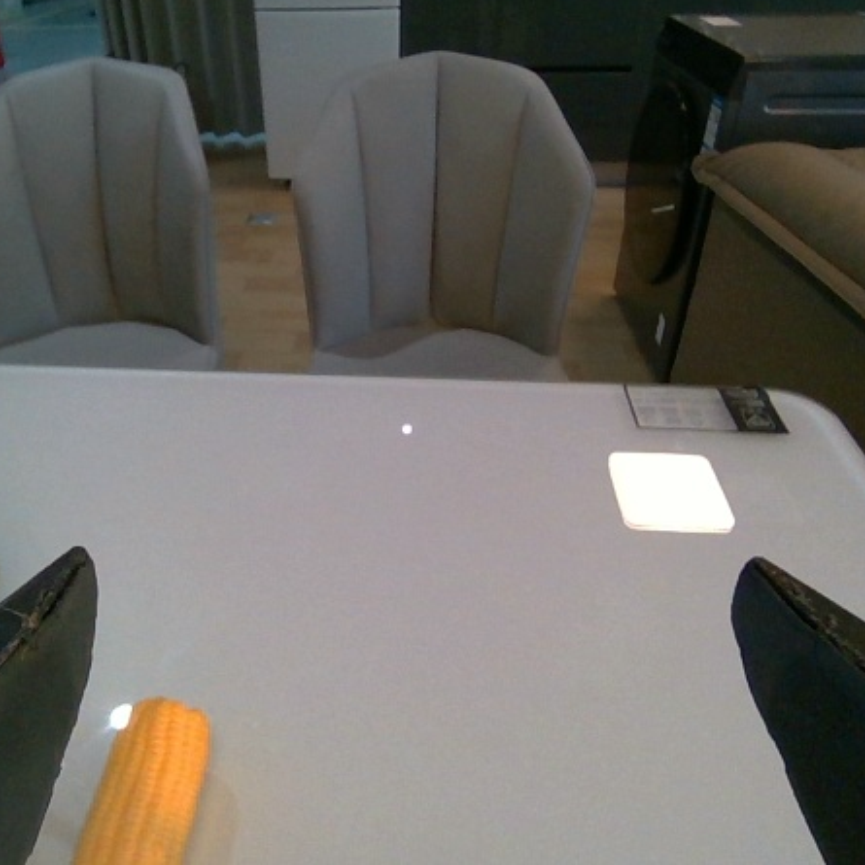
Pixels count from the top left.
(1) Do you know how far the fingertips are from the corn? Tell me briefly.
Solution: Around 32.8 cm, I'd say.
